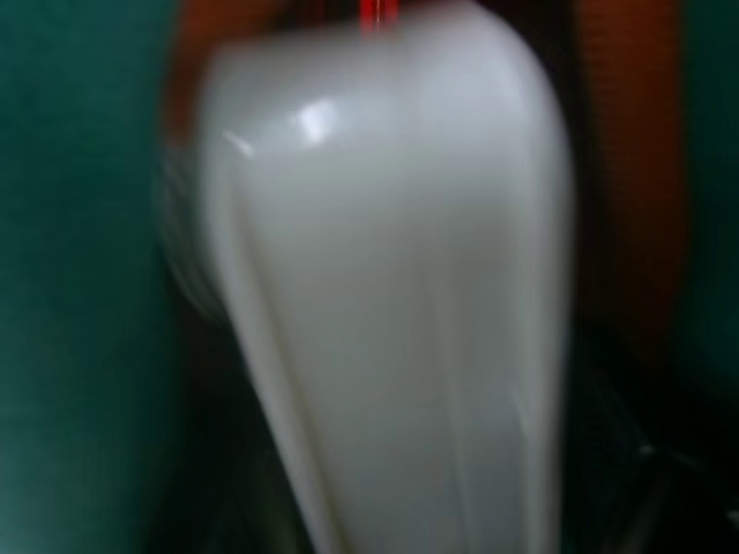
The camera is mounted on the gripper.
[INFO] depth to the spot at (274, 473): 53 mm
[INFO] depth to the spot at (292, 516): 53 mm
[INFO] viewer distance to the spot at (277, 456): 53 mm
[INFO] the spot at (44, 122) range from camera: 55 mm
